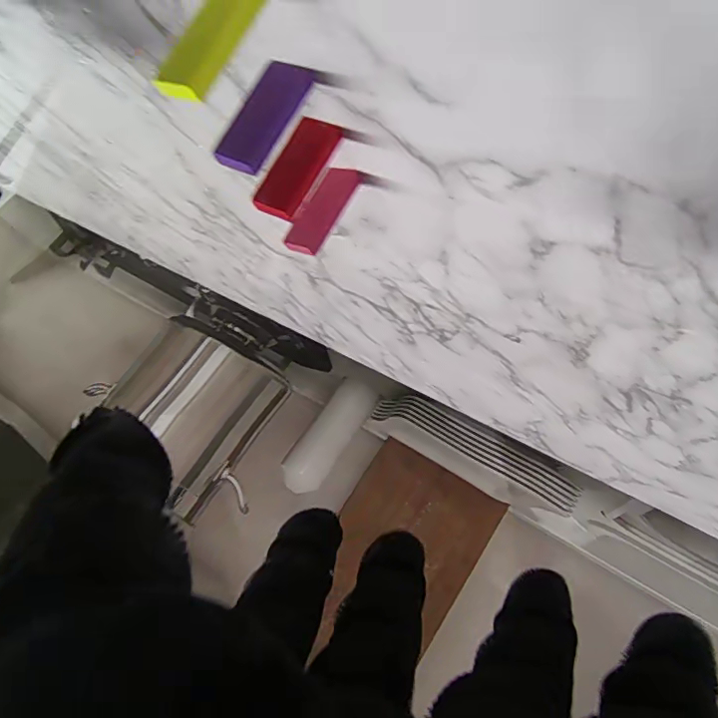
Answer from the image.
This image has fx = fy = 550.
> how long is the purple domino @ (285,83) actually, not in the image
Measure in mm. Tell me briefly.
Maybe 45 mm.
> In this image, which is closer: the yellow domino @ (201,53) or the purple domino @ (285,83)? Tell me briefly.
Looks like the yellow domino.
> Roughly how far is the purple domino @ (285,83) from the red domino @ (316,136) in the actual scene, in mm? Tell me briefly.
Close to 28 mm.
